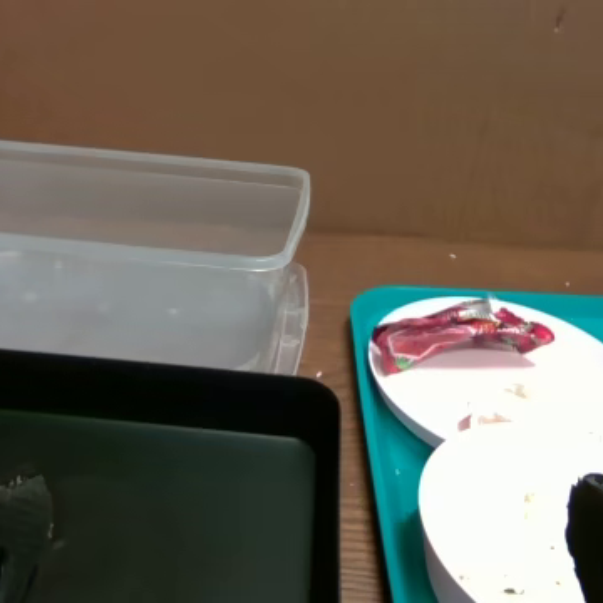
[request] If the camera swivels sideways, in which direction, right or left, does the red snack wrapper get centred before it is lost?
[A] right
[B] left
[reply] A
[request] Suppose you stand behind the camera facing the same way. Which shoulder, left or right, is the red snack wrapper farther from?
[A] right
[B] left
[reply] B
